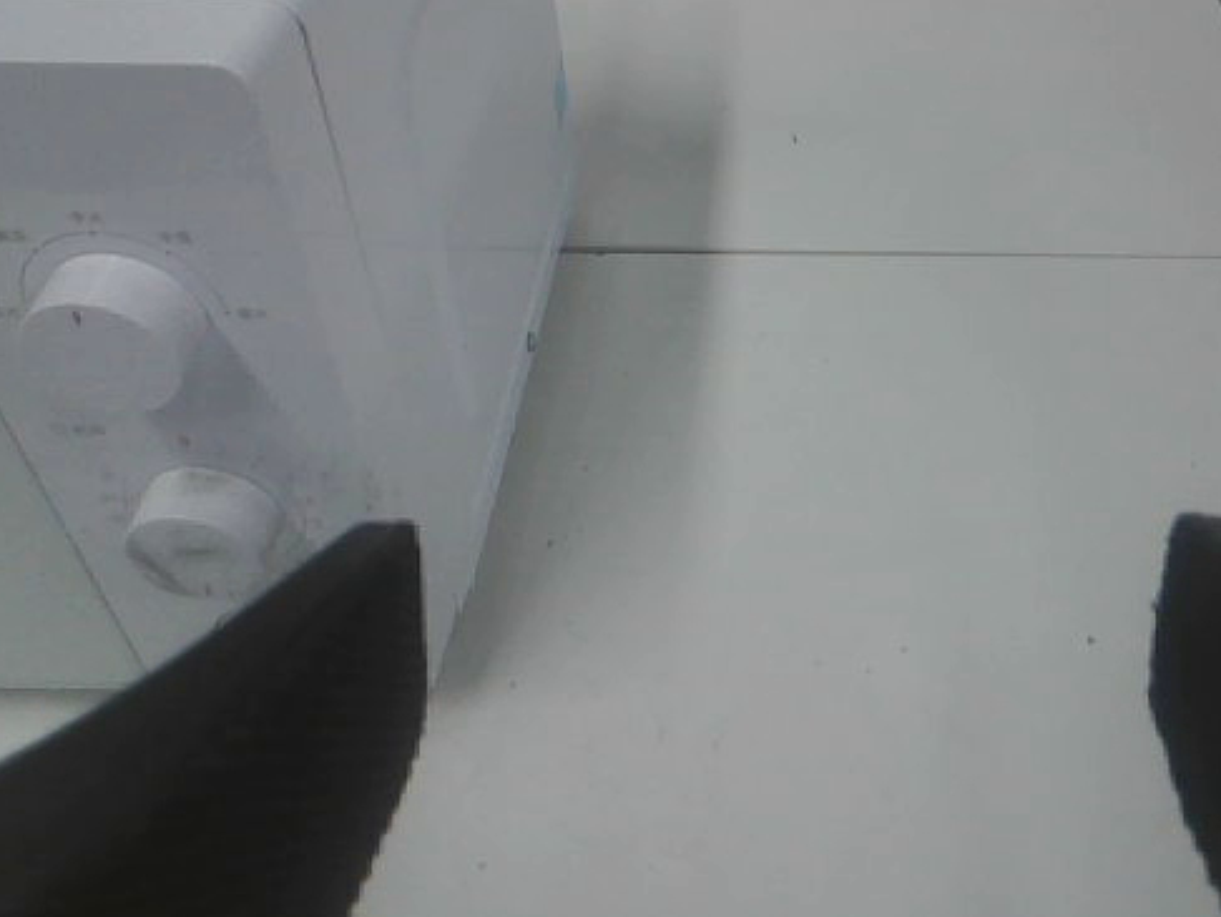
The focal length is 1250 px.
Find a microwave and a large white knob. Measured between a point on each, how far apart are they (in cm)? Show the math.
Microwave: pixel (277, 141), depth ≈ 28.1 cm
Large white knob: pixel (111, 332), depth ≈ 28.8 cm
Offset across the image ≈ 5.9 cm
Depth offset = 28.8 - 28.1 = 0.7 cm
Distance = √(offset across the image² + depth offset²) = √(5.9² + 0.7²) = 5.9 cm
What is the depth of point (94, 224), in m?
0.289
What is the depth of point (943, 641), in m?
0.450
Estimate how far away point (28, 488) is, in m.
0.349
